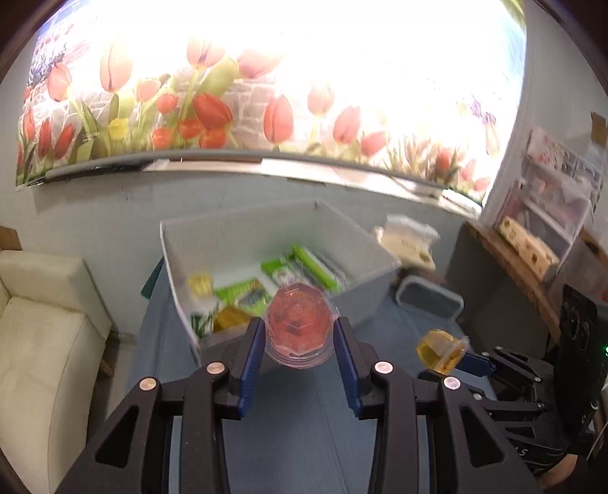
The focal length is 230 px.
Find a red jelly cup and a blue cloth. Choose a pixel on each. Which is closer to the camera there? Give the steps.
Red jelly cup: pixel (298, 318), depth ≈ 11.0 cm
Blue cloth: pixel (300, 439), depth ≈ 21.1 cm
Compare the depths: 11.0 < 21.1
Closer: red jelly cup
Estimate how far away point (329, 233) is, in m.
0.430
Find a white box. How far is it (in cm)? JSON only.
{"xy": [222, 244], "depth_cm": 36.3}
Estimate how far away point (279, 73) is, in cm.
32.5
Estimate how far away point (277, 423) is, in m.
0.224
